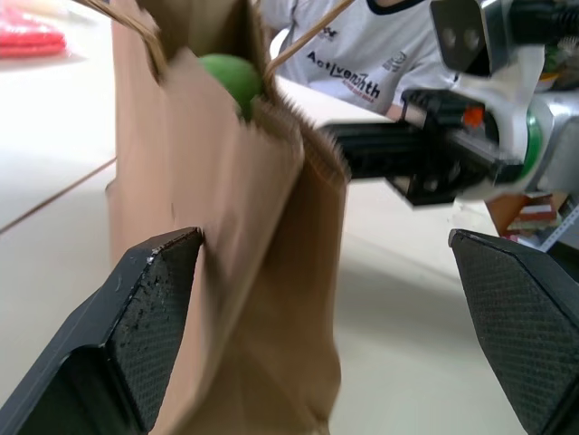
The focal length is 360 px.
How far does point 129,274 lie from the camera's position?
68 mm

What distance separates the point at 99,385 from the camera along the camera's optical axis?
0.186ft

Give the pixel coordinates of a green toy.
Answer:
[232, 78]

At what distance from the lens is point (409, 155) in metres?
0.181

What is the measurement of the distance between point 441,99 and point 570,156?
0.321 feet

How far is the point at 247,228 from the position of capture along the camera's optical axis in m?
0.081

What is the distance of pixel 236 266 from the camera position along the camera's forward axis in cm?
8.4

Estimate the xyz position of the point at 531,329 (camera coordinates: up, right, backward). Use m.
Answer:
(-0.021, 0.046, -0.067)

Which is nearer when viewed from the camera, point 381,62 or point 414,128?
point 414,128

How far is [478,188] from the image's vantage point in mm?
193

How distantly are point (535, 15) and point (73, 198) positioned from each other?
0.279m

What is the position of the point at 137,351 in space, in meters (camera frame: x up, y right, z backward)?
(-0.024, -0.027, -0.063)

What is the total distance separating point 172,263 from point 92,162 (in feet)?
0.819

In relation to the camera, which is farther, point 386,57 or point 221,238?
point 386,57

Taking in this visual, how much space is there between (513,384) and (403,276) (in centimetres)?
22.4

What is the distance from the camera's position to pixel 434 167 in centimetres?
18.6

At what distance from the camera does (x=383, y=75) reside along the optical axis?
0.786m

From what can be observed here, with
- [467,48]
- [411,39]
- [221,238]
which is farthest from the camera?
[411,39]
